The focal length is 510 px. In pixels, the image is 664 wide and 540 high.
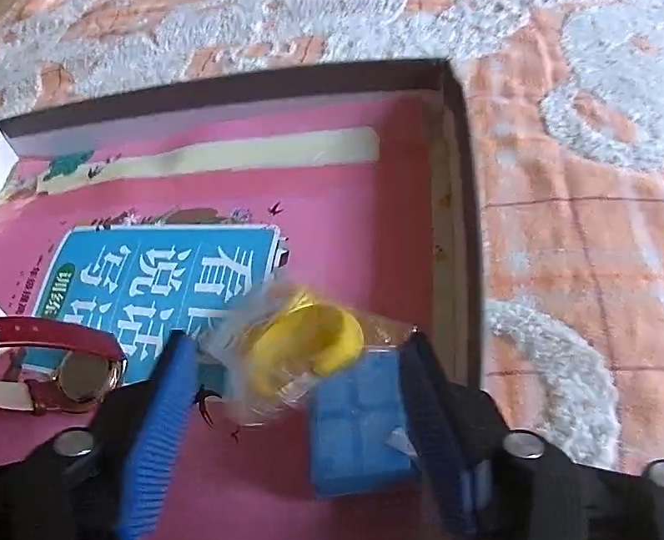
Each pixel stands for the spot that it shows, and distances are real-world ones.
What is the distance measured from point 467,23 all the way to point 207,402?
28.7 centimetres

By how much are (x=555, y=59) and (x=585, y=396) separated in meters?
0.209

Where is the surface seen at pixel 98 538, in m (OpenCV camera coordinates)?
(-0.033, 0.041, 0.063)

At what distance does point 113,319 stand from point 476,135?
0.637 ft

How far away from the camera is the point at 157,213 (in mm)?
248

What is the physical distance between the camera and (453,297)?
0.598ft

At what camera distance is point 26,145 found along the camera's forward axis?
0.302 meters

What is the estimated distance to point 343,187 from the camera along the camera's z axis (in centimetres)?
23.8

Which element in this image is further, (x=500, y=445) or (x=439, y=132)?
(x=439, y=132)

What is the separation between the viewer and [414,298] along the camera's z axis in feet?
0.643

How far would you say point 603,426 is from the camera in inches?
5.82

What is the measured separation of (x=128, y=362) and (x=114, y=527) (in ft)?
0.476

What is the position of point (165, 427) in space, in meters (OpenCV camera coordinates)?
(-0.031, 0.031, 0.092)

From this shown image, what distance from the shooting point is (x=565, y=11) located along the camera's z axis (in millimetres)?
304

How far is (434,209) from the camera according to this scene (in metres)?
0.220

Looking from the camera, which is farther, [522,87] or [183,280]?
[522,87]

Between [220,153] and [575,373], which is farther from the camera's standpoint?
[220,153]
